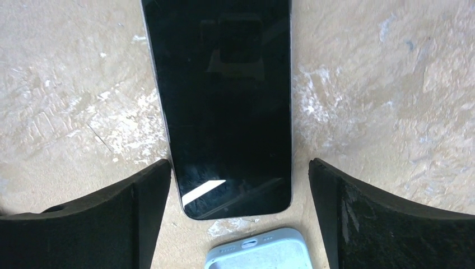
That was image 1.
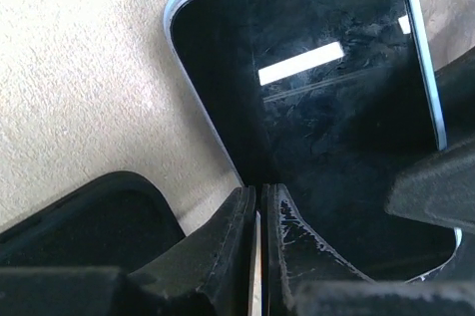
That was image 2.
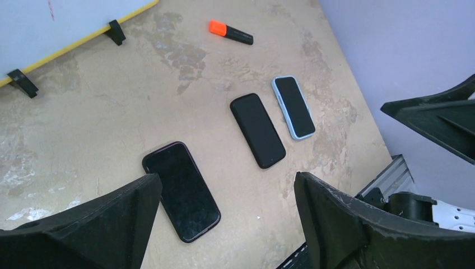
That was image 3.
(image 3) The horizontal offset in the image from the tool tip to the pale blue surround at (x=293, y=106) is 5.0 in to the right.
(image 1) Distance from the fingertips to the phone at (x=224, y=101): 1.6 in.
